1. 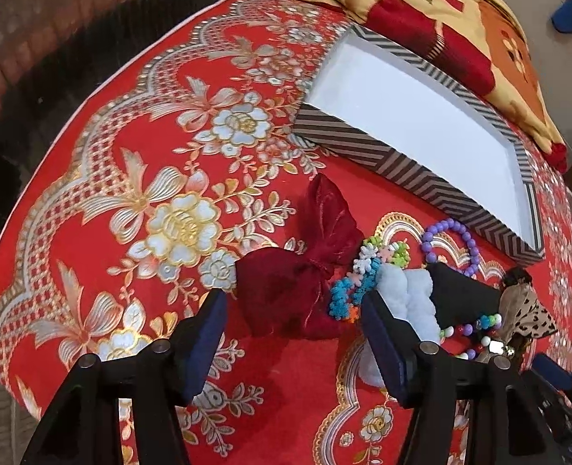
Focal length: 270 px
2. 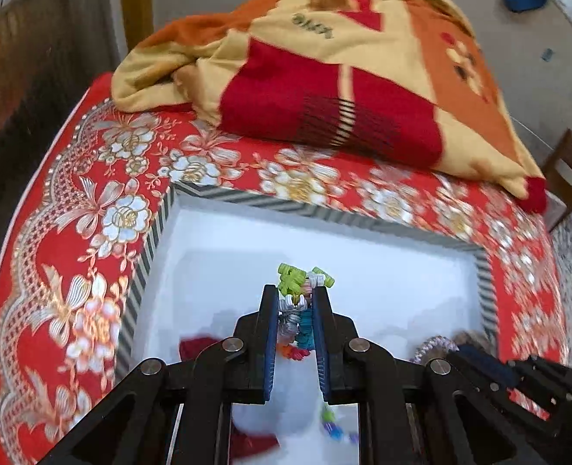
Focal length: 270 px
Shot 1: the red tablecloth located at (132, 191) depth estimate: 6.8 inches
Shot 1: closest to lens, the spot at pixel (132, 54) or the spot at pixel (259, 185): The spot at pixel (259, 185)
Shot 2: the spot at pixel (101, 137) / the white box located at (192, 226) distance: 7.0 inches
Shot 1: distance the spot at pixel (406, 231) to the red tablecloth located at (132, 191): 8.7 inches
